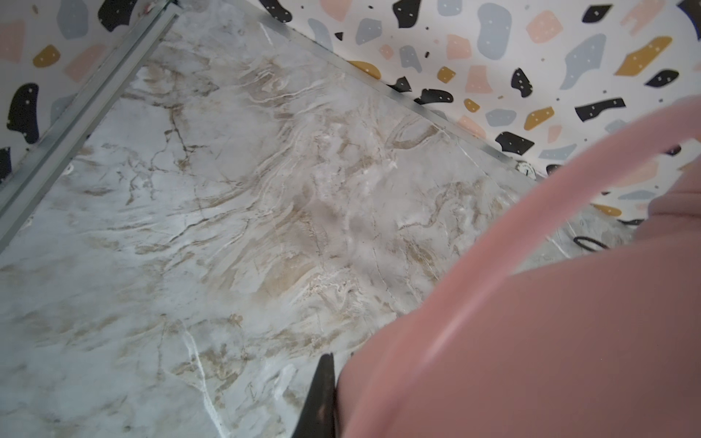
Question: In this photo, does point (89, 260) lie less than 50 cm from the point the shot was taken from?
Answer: Yes

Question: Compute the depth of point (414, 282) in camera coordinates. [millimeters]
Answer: 295 mm

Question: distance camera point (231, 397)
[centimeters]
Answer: 22.1 cm

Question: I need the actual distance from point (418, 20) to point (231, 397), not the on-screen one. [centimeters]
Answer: 42.1 cm

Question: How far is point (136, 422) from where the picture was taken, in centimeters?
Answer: 20.0 cm

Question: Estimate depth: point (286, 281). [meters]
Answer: 0.255 m

